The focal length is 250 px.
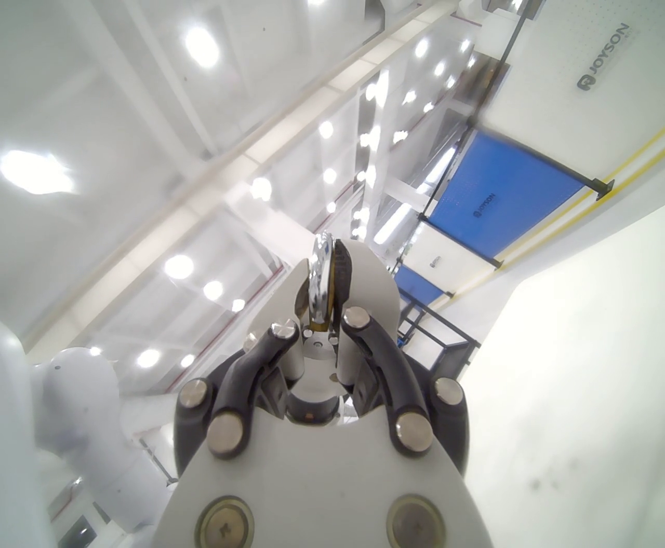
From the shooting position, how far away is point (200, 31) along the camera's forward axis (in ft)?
7.227

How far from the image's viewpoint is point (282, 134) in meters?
2.995

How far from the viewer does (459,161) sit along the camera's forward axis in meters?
2.240

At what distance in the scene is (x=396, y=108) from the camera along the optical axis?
13.906 feet

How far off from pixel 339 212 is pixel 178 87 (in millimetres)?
3455

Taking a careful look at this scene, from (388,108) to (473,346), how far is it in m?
4.172

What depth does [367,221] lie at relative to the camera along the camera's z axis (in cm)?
568.8

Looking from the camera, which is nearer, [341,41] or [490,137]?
[490,137]

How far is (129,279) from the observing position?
240.6 cm

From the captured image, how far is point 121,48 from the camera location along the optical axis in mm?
1857

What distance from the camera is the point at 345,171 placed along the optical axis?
4867 millimetres

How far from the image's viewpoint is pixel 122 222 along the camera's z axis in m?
2.598

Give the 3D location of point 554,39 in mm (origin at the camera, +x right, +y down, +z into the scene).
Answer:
(1298, -1297, 1310)

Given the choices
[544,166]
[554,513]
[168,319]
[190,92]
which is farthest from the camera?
[168,319]

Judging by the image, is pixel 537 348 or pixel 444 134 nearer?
pixel 537 348

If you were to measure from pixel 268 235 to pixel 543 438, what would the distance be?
3.087 m

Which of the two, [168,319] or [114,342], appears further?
[168,319]

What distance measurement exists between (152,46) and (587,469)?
3.276 meters

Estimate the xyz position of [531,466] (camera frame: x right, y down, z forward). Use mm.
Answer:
(220, 229, 254)

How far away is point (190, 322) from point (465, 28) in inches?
282.74

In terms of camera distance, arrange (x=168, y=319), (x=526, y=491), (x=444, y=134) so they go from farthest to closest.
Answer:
(x=444, y=134) → (x=168, y=319) → (x=526, y=491)

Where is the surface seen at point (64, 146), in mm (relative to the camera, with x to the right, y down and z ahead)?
(-2242, -953, 1897)

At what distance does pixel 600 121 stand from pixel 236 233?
3.949 metres
